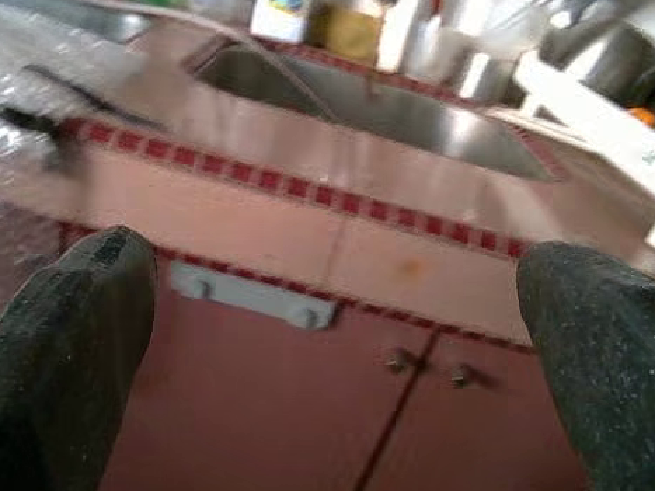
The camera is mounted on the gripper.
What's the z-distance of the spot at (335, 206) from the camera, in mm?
384 millimeters.
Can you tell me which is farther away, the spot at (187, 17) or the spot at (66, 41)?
The spot at (187, 17).
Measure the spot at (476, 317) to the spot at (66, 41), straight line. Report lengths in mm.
402 millimeters.
